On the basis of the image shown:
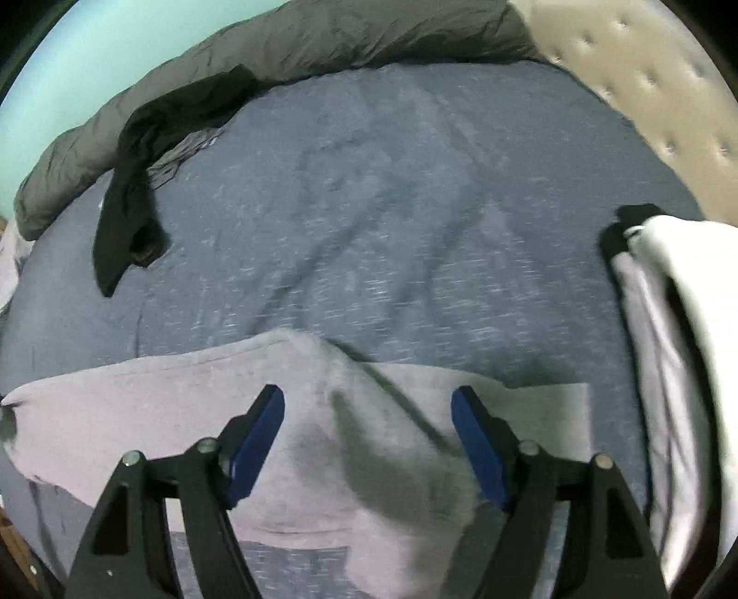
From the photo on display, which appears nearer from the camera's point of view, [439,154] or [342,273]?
[342,273]

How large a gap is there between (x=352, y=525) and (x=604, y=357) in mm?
240

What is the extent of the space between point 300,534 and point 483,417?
0.170 metres

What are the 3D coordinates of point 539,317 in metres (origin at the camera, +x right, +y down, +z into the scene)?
(0.143, 0.001, 0.207)

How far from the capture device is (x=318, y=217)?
0.279 m

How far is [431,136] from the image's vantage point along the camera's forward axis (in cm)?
31.6

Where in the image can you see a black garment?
(133, 184)

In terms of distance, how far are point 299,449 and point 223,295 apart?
169mm

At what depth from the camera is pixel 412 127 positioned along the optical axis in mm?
329

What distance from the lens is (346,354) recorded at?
0.712 ft

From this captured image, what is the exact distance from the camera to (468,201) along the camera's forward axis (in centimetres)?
26.5

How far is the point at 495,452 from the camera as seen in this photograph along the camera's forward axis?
0.234 ft

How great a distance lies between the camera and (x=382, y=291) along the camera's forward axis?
23.6cm

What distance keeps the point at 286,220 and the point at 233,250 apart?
0.221ft

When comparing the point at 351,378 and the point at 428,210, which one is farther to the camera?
the point at 428,210

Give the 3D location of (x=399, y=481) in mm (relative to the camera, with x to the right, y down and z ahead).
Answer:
(20, 107, 161)

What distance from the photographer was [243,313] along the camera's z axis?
0.802 ft

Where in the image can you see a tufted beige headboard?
[645,69]

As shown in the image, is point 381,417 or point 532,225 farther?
point 532,225
